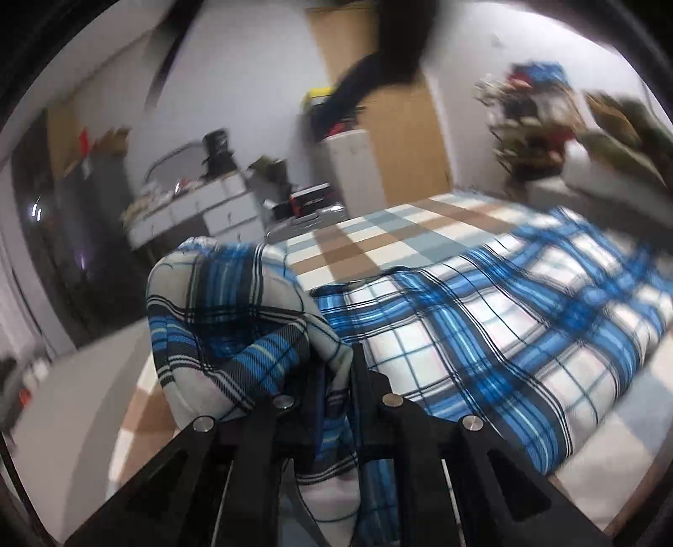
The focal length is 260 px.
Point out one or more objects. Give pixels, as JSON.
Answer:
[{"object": "bed", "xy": [379, 235]}, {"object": "large garment", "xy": [496, 332]}]

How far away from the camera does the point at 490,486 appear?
39 millimetres

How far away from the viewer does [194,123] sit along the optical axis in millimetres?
1415

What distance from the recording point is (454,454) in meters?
0.058

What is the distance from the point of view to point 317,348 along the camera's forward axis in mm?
96

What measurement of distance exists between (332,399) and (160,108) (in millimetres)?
2275

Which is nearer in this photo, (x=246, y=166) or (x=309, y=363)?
(x=309, y=363)

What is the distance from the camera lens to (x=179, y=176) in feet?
5.053

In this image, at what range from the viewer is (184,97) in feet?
4.268

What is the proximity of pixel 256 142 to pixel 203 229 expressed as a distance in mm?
769

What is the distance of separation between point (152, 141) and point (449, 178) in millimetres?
2514

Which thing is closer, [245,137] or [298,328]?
[298,328]

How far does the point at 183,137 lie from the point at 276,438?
6.918ft

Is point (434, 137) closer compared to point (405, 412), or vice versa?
point (405, 412)

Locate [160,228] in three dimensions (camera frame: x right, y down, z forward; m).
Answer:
(-1.064, -0.361, 1.289)

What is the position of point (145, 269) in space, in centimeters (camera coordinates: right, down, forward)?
(-134.6, -13.3, 147.6)

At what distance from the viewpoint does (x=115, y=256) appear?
1250 mm

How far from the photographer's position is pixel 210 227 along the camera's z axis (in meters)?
1.381
